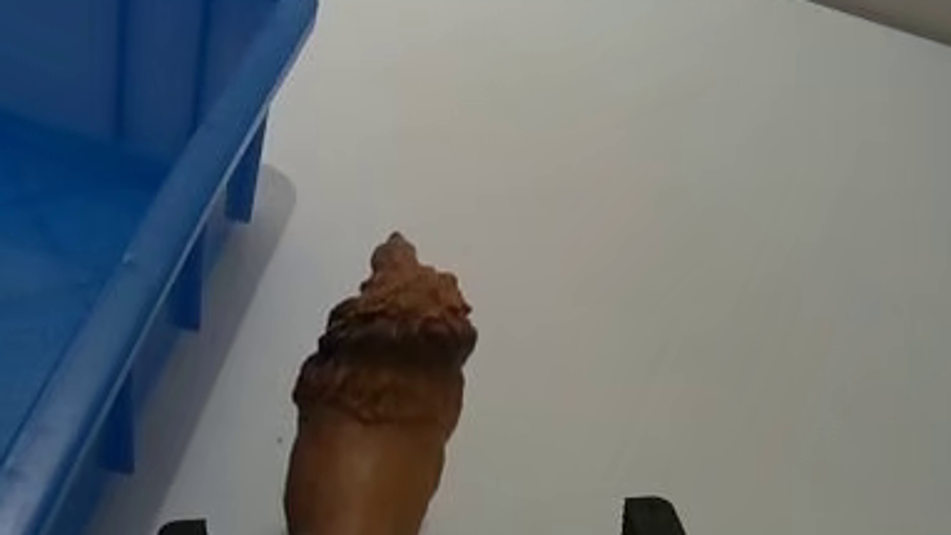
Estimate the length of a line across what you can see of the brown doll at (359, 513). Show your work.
Real size ≈ 2.6 cm
Opposite edges: (285, 491), (416, 531)
Apparent size = √((416 − 285)² + (531 − 491)²) = 137 px
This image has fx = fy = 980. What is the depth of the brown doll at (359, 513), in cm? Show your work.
Distance = focal length × real size / apparent size = 980 × 2.6 / 137 = 18.6 cm
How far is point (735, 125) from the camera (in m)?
0.408
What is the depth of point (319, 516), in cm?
17.9
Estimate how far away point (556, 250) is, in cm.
32.7
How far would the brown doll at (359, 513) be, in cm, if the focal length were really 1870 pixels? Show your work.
Distance = focal length × real size / apparent size = 1870 × 2.6 / 137 = 35.5 cm
